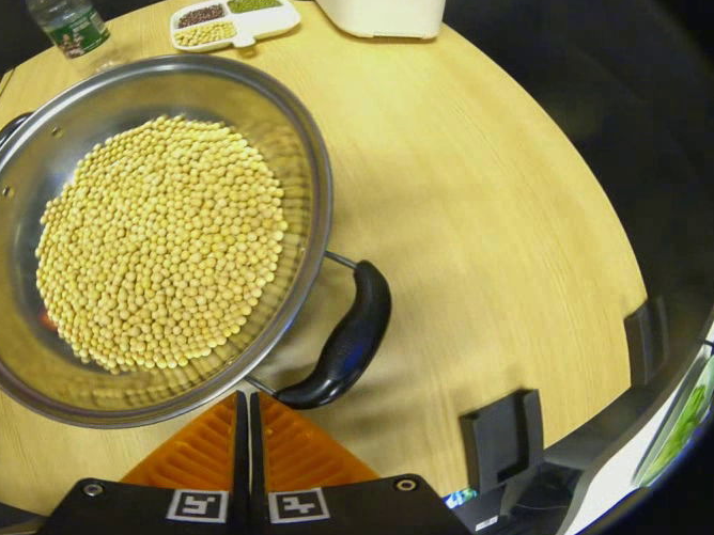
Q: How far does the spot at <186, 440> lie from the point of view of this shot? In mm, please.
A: Around 90mm.
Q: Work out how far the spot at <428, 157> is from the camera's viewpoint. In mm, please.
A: 251mm or so.
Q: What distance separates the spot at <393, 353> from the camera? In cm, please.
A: Looks like 20.3cm.
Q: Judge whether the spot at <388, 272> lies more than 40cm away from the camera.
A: No
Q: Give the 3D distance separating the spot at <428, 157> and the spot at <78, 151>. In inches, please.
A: It's about 11.0in.
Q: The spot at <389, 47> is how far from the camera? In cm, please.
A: The camera is 29.5cm from the spot at <389, 47>.
